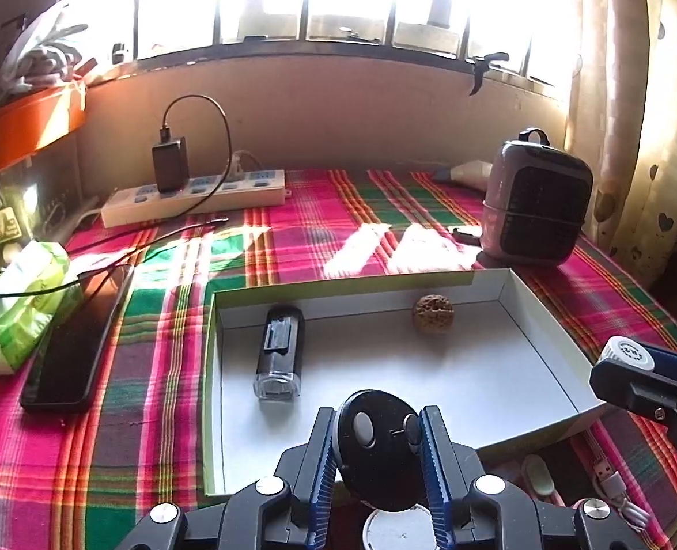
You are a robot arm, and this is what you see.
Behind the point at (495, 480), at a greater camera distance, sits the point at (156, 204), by 0.34 metres.
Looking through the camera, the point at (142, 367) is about 0.22 metres away.
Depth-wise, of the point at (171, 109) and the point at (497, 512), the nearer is the point at (497, 512).
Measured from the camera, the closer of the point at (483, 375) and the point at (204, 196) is the point at (483, 375).
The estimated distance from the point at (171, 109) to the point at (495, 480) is 0.62 metres.
